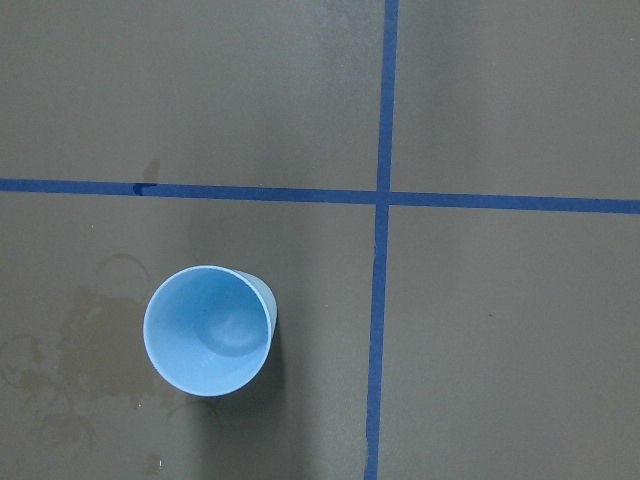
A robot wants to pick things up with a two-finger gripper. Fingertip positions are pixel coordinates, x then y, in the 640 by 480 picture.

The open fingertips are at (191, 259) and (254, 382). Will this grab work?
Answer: Yes

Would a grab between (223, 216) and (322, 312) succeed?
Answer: No

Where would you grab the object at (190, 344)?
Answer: [[181, 265], [256, 380]]

